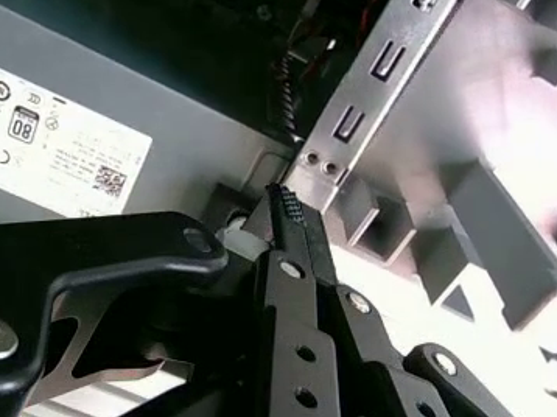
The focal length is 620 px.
Please report the distance between the lens and pixel 411,386. Give it in cm. Answer in a sentence.
That's 10.0 cm.

How far do you reckon pixel 511,154 is from pixel 10,119? Give it in cm. Tell me briefly.
About 28.9 cm apart.

How far from the camera would you say pixel 243,251 is? Give it in cm. Answer in a sentence.
That's 13.4 cm.

